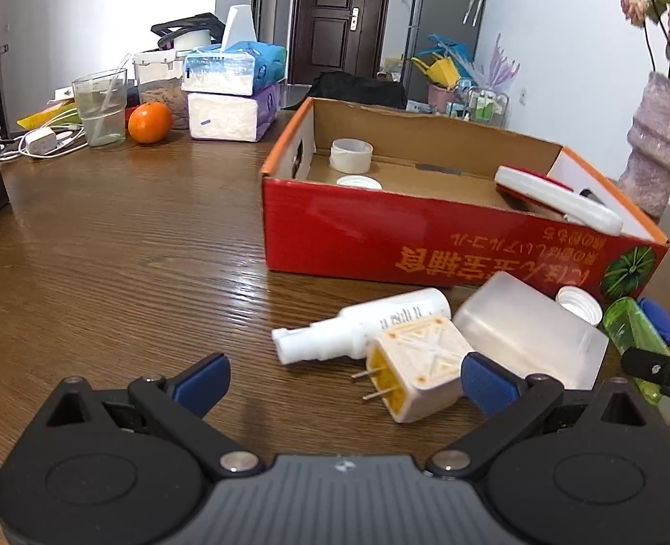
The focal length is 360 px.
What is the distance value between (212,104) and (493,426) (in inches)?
18.25

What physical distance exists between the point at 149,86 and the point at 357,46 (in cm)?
438.2

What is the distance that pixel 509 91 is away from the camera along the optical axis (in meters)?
1.724

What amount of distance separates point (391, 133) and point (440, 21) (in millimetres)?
2765

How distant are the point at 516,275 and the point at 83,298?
1.006 ft

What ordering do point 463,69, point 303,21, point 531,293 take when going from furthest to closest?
point 303,21 > point 463,69 > point 531,293

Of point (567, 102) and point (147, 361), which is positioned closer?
point (147, 361)

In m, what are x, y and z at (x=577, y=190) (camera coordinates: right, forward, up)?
(0.281, 0.345, 0.095)

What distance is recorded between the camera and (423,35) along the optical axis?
2.409 meters

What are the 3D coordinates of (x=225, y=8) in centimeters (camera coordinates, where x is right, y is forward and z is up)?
(-87.5, 218.2, 205.0)

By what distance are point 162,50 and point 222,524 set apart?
61.1 cm

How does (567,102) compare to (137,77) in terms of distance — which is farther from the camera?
(567,102)

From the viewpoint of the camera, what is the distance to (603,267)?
0.736 feet

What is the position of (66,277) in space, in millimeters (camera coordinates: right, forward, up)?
(-204, 221, -5)

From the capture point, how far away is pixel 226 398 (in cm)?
17.0

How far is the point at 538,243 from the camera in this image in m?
0.215

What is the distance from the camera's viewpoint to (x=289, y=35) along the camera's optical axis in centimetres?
383.4

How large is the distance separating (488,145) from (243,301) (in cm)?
34.3

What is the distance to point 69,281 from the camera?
21.8 cm

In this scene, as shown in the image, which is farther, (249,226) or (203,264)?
(249,226)

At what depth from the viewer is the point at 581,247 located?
214 mm

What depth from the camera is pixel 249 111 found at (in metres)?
0.416

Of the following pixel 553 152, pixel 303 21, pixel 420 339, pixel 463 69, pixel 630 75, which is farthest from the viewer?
pixel 303 21
